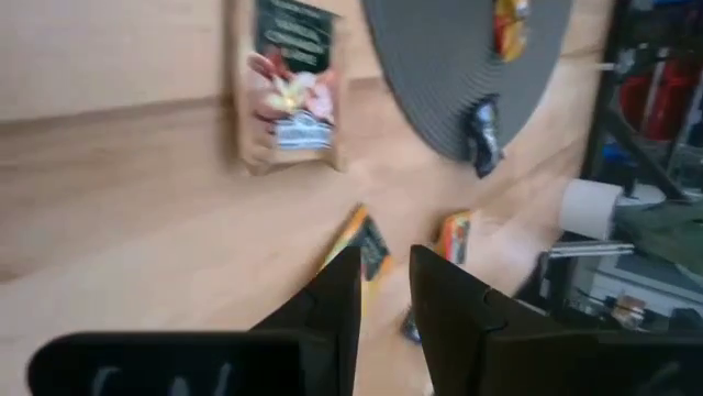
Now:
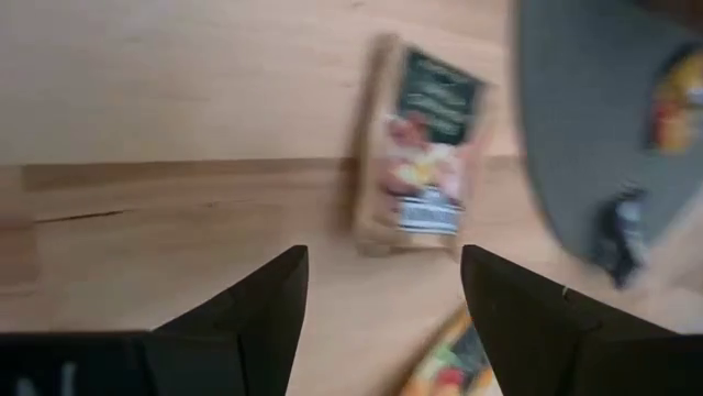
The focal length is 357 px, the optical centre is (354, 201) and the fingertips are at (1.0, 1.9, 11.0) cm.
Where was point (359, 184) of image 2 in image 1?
[237, 116]
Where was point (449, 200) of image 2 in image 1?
[320, 120]
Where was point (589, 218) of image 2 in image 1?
[453, 123]
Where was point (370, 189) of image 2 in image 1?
[246, 118]
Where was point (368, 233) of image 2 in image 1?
[253, 156]
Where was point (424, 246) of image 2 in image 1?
[306, 160]
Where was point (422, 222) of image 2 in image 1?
[299, 140]
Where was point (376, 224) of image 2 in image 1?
[258, 147]
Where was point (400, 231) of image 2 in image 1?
[281, 150]
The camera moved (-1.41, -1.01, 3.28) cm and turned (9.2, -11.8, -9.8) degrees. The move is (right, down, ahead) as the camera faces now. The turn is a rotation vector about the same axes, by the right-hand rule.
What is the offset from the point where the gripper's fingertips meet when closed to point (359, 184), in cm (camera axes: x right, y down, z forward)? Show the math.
Same point in image 1: (237, 116)
Lens distortion: small
With the camera's turn undone = (237, 116) rotated by (-9.2, 11.8, 9.8) degrees = (326, 166)
Shift in x = 326 - 359 = -33 px
Pixels from centre = 326 - 354 = -28 px
Depth = (focal length * move right - pixels from centre * move ahead) / shift = (357 * (-1.41) - (-28) * 3.28) / (-33) = (-503.37 - (-91.84)) / (-33) = -411.53 / (-33) = 12.5 cm
Right of the camera = (x - centre x) * depth / focal length = (359 - 354) * 12.5 / 357 = 0.2 cm
Down from the camera = (y - centre y) * depth / focal length = (184 - 201) * 12.5 / 357 = -0.6 cm
From the fingertips = (right, down, depth) - fingertips = (0.2, -0.6, 12.5) - (1.0, 1.9, 11.0) = (-0.8, -2.5, 1.5) cm
Between the fingers? no
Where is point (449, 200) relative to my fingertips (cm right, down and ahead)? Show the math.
Same point in image 1: (320, 120)
Lens distortion: small
With the camera's turn undone = (320, 120) rotated by (-9.2, 11.8, 9.8) degrees = (403, 180)
Shift in x = 403 - 449 = -46 px
Pixels from centre = 403 - 354 = 49 px
Depth = (focal length * move right - pixels from centre * move ahead) / shift = (357 * (-1.41) - 49 * 3.28) / (-46) = (-503.37 - 160.72) / (-46) = -664.09 / (-46) = 14.4 cm
Right of the camera = (x - centre x) * depth / focal length = (449 - 354) * 14.4 / 357 = 3.8 cm
Down from the camera = (y - centre y) * depth / focal length = (200 - 201) * 14.4 / 357 = 0.0 cm
From the fingertips = (right, down, depth) - fingertips = (3.8, 0.0, 14.4) - (1.0, 1.9, 11.0) = (2.8, -1.9, 3.4) cm
Between the fingers? no
